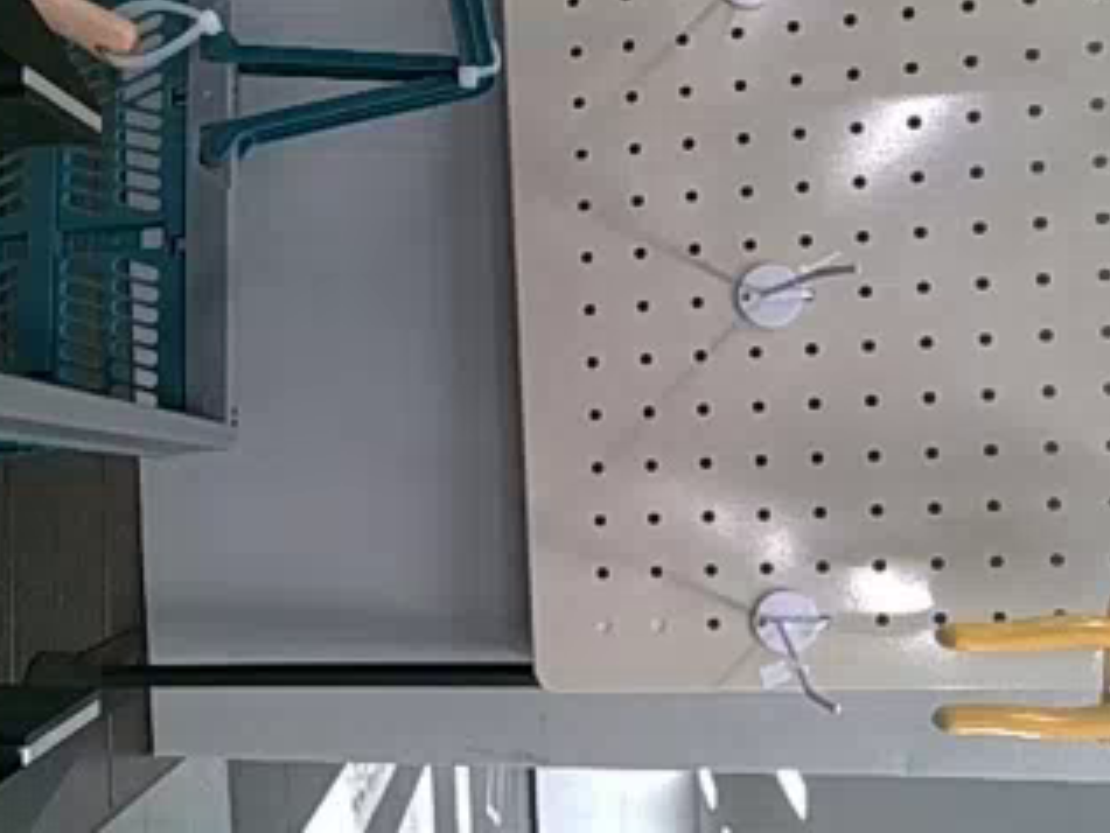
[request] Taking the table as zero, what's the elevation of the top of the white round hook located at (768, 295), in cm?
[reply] Around 3.6 cm.
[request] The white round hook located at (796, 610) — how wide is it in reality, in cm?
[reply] Around 3.5 cm.
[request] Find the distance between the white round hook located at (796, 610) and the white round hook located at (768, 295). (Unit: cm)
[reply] Around 16.8 cm.
